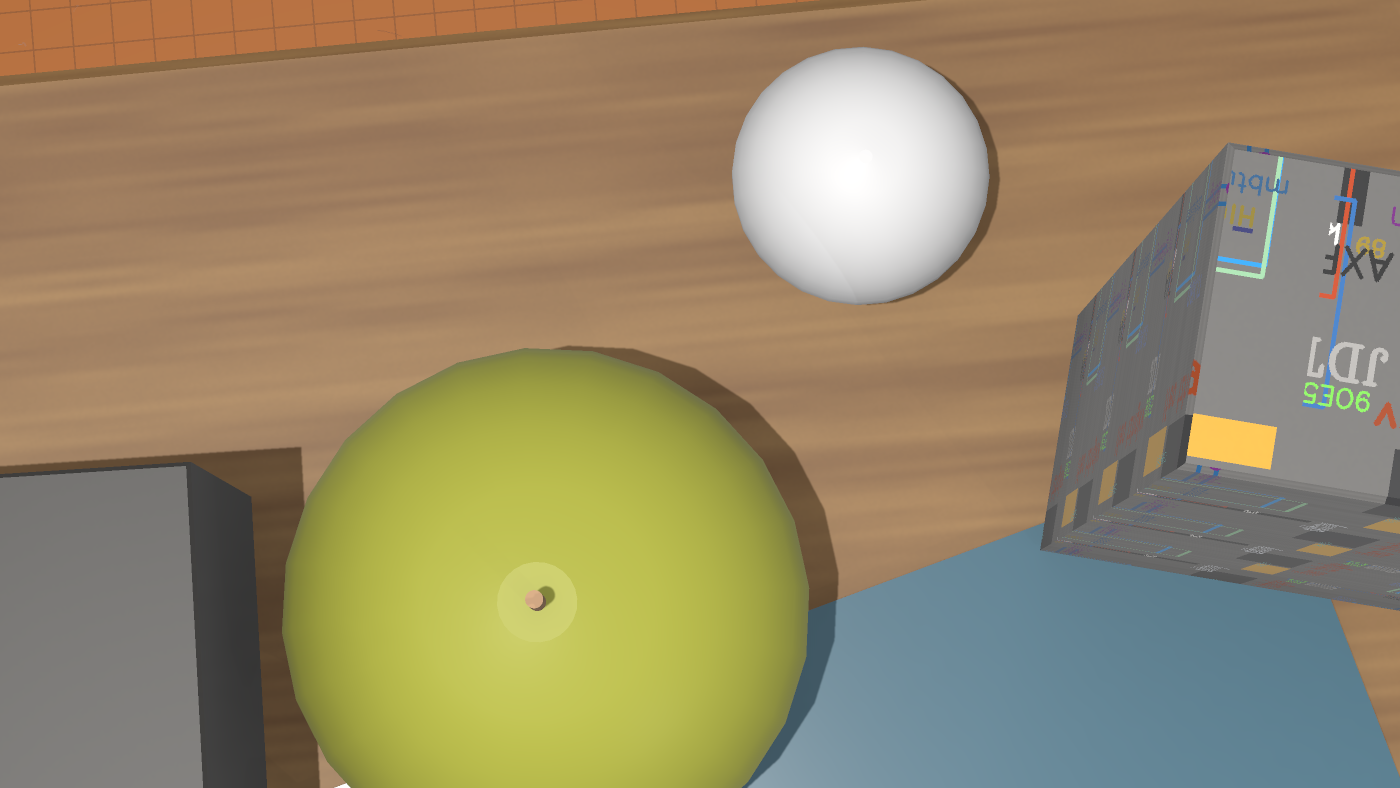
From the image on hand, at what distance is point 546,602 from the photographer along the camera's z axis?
548mm

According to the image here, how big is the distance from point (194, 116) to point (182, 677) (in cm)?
12.0

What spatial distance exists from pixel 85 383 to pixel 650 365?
90 mm

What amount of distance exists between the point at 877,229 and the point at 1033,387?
50mm

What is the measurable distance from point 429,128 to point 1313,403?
221 mm

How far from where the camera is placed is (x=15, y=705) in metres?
0.543

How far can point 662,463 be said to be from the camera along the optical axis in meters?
0.558

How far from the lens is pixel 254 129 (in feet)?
2.063

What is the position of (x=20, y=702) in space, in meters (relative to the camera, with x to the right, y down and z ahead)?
(-0.094, 0.043, 0.543)

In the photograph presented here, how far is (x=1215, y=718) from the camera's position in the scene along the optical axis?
24.35 inches

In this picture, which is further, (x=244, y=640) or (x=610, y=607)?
(x=244, y=640)

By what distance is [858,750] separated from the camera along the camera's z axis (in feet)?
2.027

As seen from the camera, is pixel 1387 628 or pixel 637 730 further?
pixel 1387 628

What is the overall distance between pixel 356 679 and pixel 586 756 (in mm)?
35

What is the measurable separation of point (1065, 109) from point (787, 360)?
0.198 ft

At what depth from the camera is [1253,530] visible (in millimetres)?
511

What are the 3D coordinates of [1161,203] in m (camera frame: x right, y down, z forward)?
(0.074, -0.030, 0.628)

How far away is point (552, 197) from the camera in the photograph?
628mm

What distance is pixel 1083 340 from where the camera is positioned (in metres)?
0.604

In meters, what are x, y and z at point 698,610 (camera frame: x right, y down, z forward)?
(0.000, 0.031, 0.553)
